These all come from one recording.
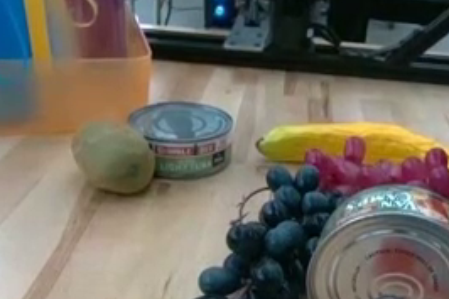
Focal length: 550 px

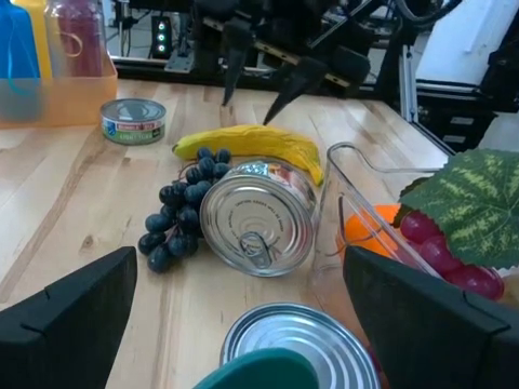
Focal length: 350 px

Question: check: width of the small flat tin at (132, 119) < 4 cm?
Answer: nope

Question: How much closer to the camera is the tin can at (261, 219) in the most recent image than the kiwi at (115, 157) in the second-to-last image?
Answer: 13.7 cm

